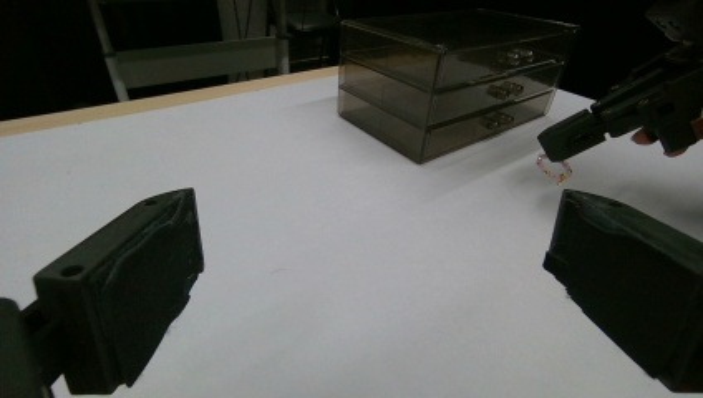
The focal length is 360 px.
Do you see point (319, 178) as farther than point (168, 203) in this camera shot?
Yes

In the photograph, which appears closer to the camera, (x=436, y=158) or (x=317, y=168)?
(x=317, y=168)

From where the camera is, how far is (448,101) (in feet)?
1.044

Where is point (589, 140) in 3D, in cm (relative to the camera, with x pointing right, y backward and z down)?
(17.6, -26.5, -4.4)

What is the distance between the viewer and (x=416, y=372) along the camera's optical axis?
17.5 centimetres

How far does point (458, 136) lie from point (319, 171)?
14.4cm

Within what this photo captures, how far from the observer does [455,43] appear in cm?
30.1

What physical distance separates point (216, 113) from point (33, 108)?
1.548 meters

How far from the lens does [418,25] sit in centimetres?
36.6

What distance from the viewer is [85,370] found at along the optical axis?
60 millimetres

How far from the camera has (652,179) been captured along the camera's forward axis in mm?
343

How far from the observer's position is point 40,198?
0.871 feet

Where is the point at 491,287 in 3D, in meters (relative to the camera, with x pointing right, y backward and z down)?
(0.086, -0.221, 0.055)

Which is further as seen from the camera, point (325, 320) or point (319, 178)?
point (319, 178)

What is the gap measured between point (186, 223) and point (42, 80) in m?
1.845

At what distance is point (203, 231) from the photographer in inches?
9.74

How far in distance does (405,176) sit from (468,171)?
0.205 ft
